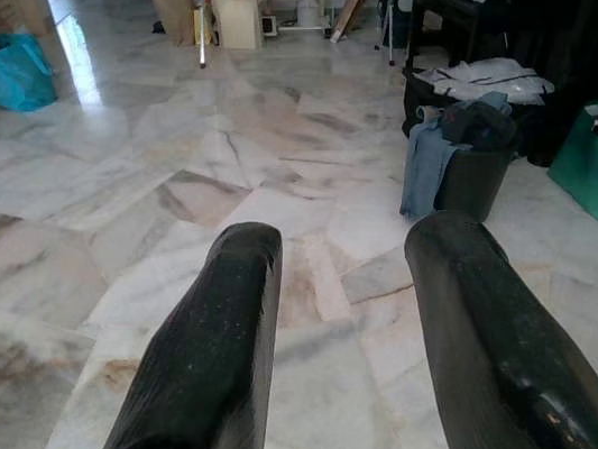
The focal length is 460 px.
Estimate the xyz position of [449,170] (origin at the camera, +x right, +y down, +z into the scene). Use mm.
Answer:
(399, -144, 1187)

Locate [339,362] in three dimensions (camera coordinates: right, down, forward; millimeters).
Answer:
(87, 295, 980)

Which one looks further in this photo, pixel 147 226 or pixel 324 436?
pixel 147 226

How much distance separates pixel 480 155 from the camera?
115.5 centimetres

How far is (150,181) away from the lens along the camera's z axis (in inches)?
59.98

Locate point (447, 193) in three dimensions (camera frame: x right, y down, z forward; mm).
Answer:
(407, -85, 1231)

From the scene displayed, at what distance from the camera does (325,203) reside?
1.41m

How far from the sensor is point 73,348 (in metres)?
1.02

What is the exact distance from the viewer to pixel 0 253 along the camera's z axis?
126.0 cm

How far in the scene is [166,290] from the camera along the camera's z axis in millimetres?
1144

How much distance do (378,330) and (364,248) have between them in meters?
0.28

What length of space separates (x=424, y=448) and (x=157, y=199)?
1.03 metres

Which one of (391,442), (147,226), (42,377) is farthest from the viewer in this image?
(147,226)

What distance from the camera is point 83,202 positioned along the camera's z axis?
56.40 inches

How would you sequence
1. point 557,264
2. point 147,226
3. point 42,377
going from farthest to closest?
point 147,226 > point 557,264 > point 42,377

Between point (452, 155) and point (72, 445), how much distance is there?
104.9cm

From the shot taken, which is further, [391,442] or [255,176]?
[255,176]

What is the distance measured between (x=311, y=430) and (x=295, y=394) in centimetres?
7.9

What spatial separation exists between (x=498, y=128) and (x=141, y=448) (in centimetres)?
127.6

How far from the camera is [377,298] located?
1112mm

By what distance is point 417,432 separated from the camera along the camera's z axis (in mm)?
859

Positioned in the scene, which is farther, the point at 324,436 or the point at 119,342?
the point at 119,342

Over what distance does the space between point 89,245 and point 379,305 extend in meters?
0.81
